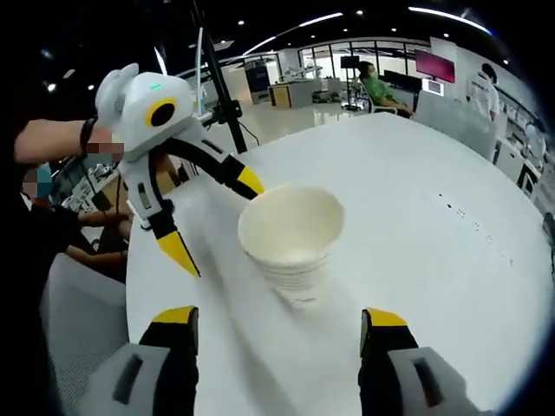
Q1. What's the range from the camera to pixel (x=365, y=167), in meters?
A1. Roughly 0.363m.

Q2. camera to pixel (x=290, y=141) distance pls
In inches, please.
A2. Roughly 20.7in.

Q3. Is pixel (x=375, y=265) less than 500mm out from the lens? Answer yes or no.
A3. Yes.

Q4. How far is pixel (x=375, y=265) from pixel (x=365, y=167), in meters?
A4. Roughly 0.247m.

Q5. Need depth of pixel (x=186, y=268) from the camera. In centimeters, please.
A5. Roughly 15.0cm.

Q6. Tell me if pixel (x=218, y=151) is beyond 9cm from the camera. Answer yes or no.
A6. Yes.

